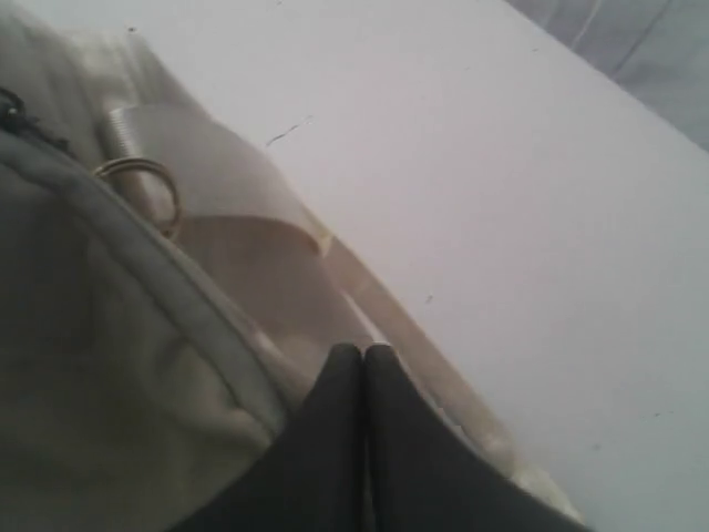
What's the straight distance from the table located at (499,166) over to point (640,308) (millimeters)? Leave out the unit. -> 130
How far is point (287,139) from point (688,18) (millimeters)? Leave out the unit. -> 345
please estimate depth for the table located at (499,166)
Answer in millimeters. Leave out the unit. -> 388
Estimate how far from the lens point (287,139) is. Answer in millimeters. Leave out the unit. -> 370
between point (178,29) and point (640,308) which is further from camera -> point (178,29)
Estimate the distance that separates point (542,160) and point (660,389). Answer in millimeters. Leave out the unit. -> 170
